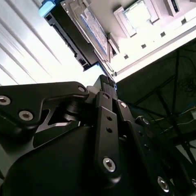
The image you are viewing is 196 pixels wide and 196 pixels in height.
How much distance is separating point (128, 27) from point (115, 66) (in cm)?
8.7

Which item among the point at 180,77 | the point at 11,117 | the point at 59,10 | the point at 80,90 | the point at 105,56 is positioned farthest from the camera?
the point at 180,77

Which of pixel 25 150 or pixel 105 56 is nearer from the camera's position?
pixel 25 150

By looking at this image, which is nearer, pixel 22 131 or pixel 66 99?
pixel 22 131

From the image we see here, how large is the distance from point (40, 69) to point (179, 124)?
152.3cm

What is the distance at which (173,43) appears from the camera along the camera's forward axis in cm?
31.6

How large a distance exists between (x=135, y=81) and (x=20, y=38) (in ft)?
3.530

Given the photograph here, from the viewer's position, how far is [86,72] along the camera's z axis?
183 mm

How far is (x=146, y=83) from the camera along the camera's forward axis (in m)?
1.300

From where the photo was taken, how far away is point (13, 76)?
36.6cm

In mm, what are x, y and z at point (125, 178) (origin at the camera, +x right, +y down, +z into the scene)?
(12, 35, 70)

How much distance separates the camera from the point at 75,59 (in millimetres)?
341

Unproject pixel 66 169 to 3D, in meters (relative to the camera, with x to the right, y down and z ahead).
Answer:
(-0.012, 0.028, 0.063)

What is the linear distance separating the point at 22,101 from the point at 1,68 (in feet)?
1.110

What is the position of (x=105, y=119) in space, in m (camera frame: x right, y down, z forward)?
(0.004, 0.012, 0.091)

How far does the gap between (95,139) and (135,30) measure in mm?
268

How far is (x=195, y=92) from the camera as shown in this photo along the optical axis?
52.71 inches

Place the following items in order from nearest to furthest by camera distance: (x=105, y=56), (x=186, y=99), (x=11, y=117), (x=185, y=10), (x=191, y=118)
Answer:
(x=11, y=117)
(x=105, y=56)
(x=185, y=10)
(x=186, y=99)
(x=191, y=118)

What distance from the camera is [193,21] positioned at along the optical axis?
0.963ft

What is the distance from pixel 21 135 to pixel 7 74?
351mm

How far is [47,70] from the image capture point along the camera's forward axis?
1.171ft

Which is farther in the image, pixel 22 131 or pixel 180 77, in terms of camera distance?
pixel 180 77

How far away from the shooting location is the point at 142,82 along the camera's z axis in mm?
1298
